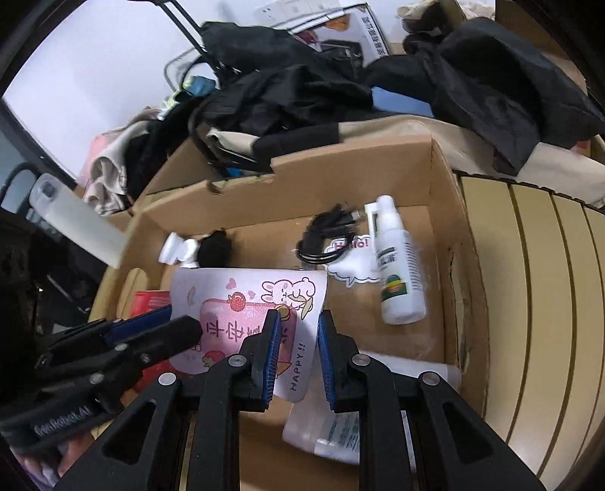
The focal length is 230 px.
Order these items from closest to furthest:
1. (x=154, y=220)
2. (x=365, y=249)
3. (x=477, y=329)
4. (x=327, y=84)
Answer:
(x=477, y=329) → (x=365, y=249) → (x=154, y=220) → (x=327, y=84)

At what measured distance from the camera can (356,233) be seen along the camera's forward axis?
184 millimetres

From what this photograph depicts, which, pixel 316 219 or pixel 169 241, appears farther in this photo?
pixel 169 241

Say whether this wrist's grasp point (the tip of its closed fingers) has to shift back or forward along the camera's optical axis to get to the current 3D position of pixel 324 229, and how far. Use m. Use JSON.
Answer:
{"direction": "forward", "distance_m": 0.054}

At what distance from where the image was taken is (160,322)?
5.26 inches

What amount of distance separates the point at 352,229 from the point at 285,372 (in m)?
0.118

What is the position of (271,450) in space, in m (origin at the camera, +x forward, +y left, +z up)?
(0.124, 0.020, -0.140)

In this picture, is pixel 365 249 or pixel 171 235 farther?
pixel 171 235

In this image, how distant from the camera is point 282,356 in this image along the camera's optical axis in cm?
11.8

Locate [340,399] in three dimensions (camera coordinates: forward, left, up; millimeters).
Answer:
(64, -13, -46)

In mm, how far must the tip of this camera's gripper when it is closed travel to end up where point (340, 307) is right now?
46

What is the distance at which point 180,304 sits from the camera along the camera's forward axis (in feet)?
0.457

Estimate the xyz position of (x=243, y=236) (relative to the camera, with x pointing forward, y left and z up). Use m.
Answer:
(0.237, 0.057, 0.021)

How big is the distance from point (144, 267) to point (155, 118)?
1.819 ft

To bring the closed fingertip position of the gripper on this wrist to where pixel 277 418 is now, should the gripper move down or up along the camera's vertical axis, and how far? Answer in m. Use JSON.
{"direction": "down", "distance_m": 0.082}

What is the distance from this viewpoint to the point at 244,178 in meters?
0.194

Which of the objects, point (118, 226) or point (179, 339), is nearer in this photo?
point (179, 339)

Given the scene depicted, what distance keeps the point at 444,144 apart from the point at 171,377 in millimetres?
287

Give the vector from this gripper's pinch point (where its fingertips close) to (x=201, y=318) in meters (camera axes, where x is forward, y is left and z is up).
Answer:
(0.004, 0.062, -0.002)

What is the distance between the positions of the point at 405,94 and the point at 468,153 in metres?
0.270

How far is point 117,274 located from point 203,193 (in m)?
0.145

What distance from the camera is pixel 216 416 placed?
2.04 inches

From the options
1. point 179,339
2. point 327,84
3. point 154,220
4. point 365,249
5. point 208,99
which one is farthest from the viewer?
point 208,99

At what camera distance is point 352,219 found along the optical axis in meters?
0.180

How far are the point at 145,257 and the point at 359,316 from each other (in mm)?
254

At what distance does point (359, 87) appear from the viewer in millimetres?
269

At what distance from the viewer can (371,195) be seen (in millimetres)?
176
